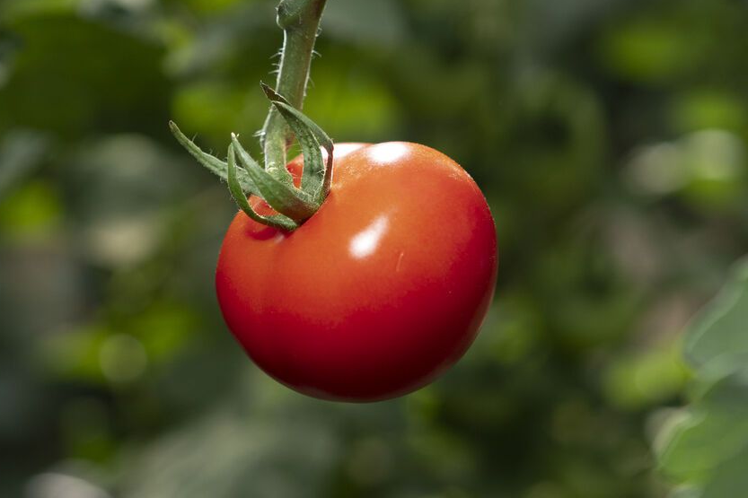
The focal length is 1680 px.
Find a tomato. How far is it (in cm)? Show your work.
Pixel: (365, 277)
Edges: (246, 349), (486, 203)
Size in pixels = sqrt((486 - 246)^2 + (349 - 203)^2) = 281 px
True size ≈ 6.7 cm
Depth = focal length * true size / size in pixels = 1680 * 6.7 / 281 = 40.1 cm
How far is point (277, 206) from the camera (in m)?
0.40
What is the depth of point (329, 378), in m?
0.40
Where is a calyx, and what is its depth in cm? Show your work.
Pixel: (277, 173)
Edges: (173, 135), (330, 180)
Size in pixels = sqrt((330 - 173)^2 + (180 - 135)^2) = 163 px
True size ≈ 3.9 cm
Depth = focal length * true size / size in pixels = 1680 * 3.9 / 163 = 40.2 cm
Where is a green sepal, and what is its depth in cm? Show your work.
Pixel: (309, 146)
Edges: (264, 83), (328, 193)
Size in pixels = sqrt((328 - 264)^2 + (193 - 83)^2) = 127 px
True size ≈ 3.0 cm
Depth = focal length * true size / size in pixels = 1680 * 3.0 / 127 = 39.7 cm
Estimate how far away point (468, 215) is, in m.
0.40
